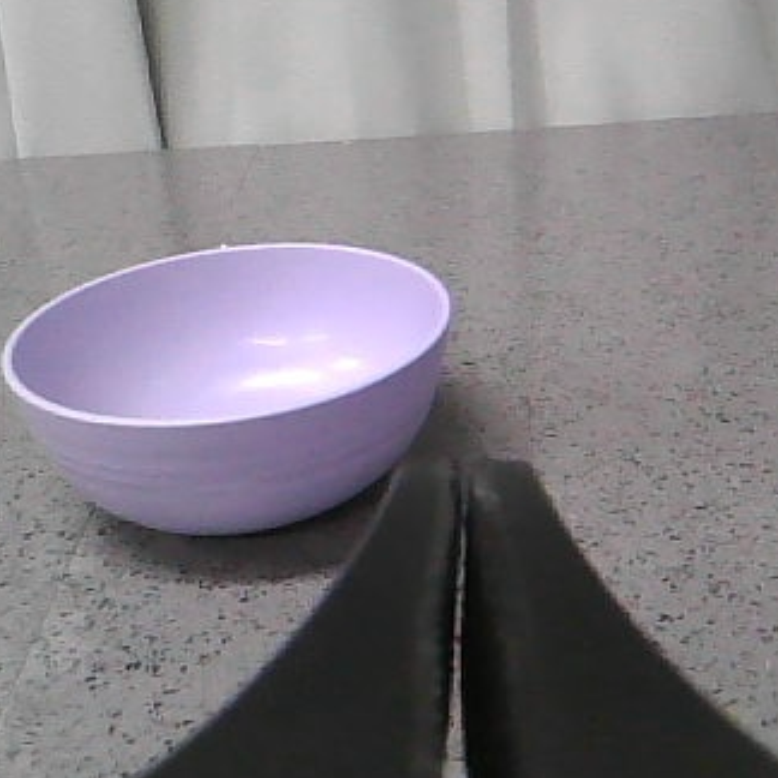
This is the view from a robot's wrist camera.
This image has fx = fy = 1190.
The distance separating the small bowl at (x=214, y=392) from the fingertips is 30 cm.
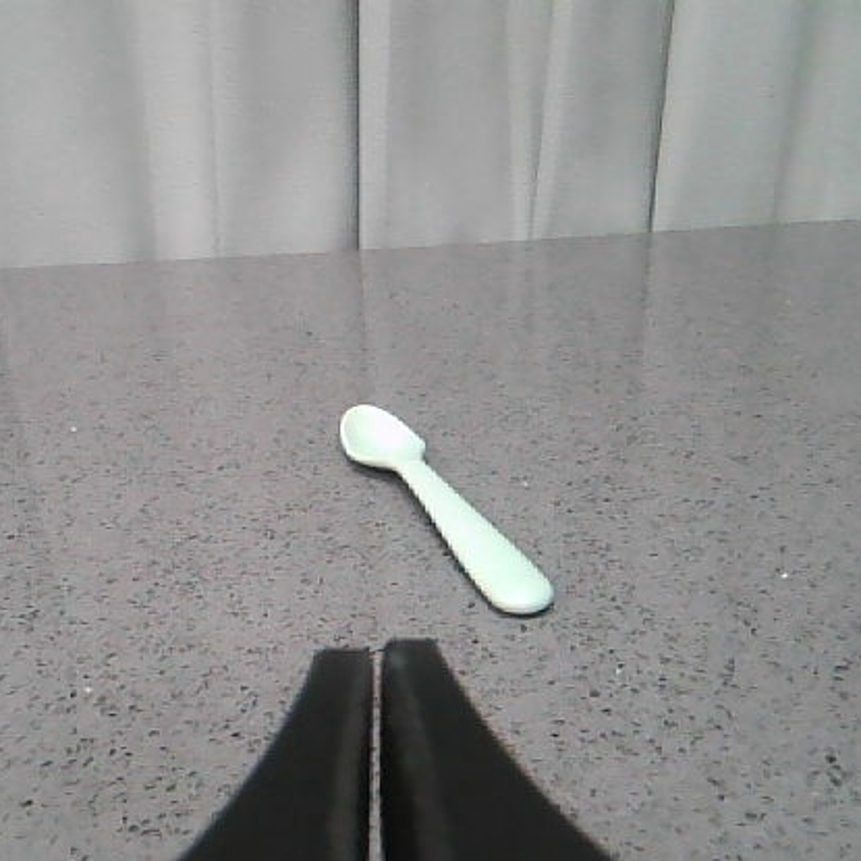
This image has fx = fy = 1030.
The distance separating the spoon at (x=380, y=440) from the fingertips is 31 cm.
